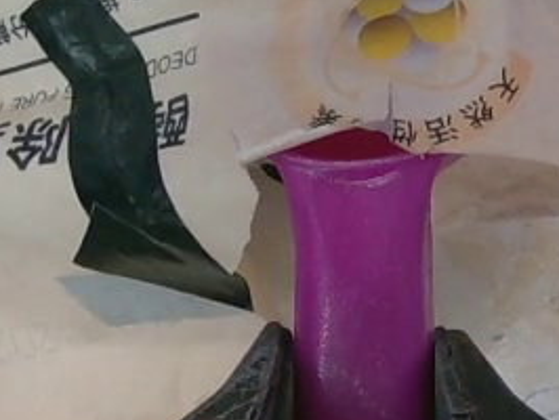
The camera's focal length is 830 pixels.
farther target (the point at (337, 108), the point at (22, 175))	the point at (22, 175)
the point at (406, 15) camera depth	135 millimetres
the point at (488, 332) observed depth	235 millimetres
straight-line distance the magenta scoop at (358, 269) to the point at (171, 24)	57 millimetres
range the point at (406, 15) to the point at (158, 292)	70 millimetres
